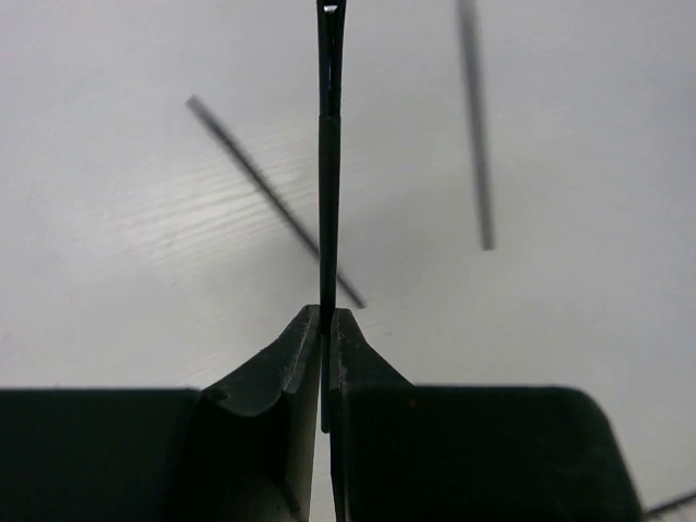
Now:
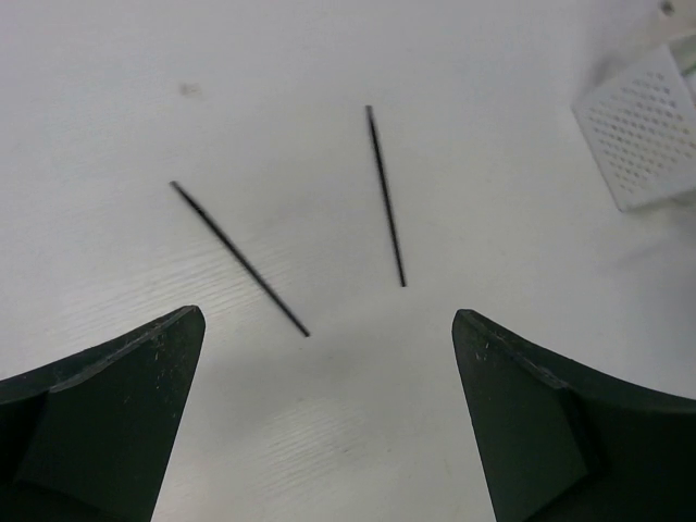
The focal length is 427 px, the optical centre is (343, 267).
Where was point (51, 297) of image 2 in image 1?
[69, 223]
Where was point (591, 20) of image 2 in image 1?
out of view
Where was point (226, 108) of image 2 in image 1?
out of view
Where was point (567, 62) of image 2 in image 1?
out of view
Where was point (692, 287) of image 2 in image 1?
out of view
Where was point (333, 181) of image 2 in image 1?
[463, 81]
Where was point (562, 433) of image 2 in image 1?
on the gripper
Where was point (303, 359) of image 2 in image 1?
[387, 332]
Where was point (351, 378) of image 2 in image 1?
[445, 361]
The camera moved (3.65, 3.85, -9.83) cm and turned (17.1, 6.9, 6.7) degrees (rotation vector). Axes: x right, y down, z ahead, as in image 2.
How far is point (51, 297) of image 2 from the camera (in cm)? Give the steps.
In image 1: (69, 223)
Lens distortion: small
With the camera's turn undone = (69, 223) rotated by (-17.1, -6.9, -6.7) degrees = (-15, 393)
Shift in y = 393 - 297 = 96 px
Pixels from centre = 393 - 267 = 126 px
Depth = (focal length · move down - pixels from centre · move ahead) / shift = (427 · 3.85 - 126 · (-9.83)) / 96 = (1643.95 - (-1238.58)) / 96 = 2882.53 / 96 = 30.0 cm
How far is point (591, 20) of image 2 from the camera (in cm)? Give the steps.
In image 1: out of view, so can't triangulate
Estimated depth ≈ 44.1 cm
